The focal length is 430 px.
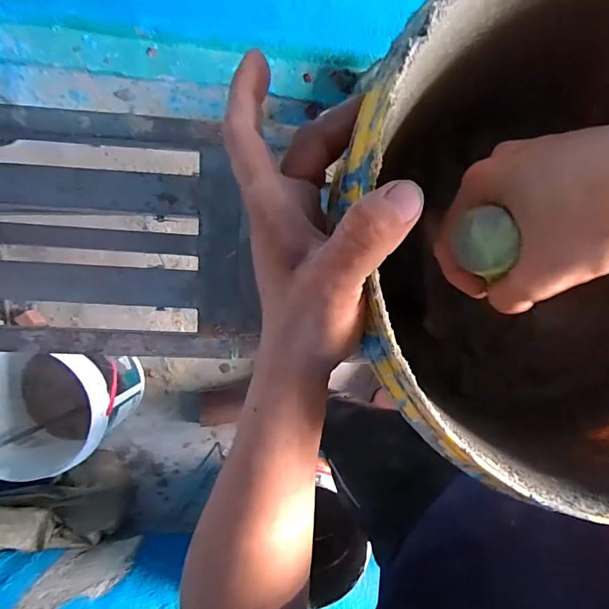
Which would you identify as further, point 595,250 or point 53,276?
point 53,276

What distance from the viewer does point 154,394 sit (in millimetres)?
1318

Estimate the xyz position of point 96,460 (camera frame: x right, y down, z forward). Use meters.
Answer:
(-0.563, 0.439, 1.224)

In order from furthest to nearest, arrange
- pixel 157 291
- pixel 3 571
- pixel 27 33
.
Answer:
1. pixel 27 33
2. pixel 3 571
3. pixel 157 291

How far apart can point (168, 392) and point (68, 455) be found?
1.053 ft

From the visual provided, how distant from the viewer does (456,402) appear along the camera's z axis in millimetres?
383

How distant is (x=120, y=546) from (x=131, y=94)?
128.3cm

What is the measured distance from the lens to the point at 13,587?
100.6 centimetres

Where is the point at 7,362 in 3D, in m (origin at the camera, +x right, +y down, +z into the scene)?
(-0.651, 0.139, 1.036)

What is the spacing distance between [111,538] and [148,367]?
481 mm

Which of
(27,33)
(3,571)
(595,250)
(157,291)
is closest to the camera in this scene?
(595,250)

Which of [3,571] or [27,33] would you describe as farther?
[27,33]

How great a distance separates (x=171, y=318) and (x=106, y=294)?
76.6 cm

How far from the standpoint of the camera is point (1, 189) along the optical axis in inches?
23.07

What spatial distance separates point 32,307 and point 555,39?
54.43 inches

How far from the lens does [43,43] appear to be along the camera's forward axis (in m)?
1.311

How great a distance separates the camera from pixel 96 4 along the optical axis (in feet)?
4.026

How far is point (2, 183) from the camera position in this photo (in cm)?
58.4

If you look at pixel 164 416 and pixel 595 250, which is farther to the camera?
pixel 164 416

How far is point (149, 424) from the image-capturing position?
1303 millimetres

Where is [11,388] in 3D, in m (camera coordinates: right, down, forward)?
(-0.656, 0.202, 1.050)

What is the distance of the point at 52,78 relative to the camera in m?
1.357

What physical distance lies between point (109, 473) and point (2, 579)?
1.014ft
